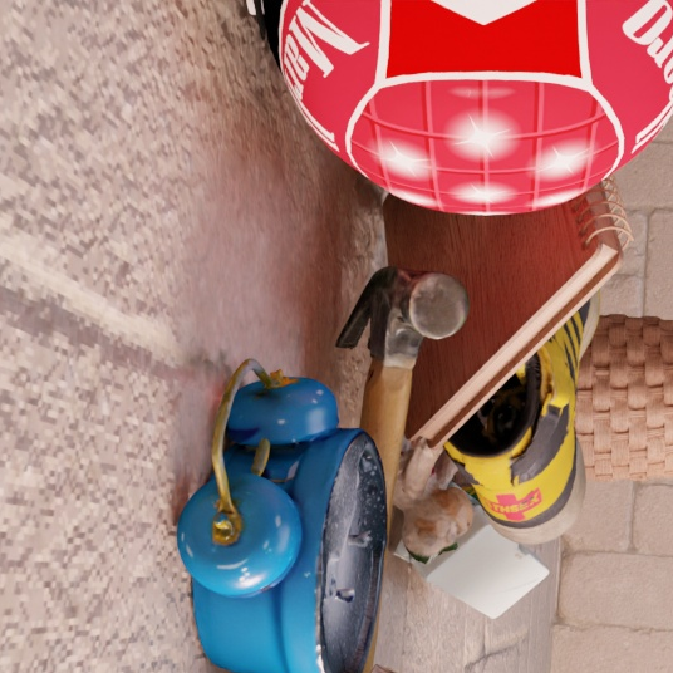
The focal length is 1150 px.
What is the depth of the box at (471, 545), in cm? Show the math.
Endpoints: (406, 510), (512, 606)
Actual span: about 11.2 cm
Span in the image = sqrt((512 - 406)^2 + (606 - 510)^2) = 143 px
Distance from the camera = focal length * actual span / span in the image = 1150 * 11.2 / 143 = 90.1 cm
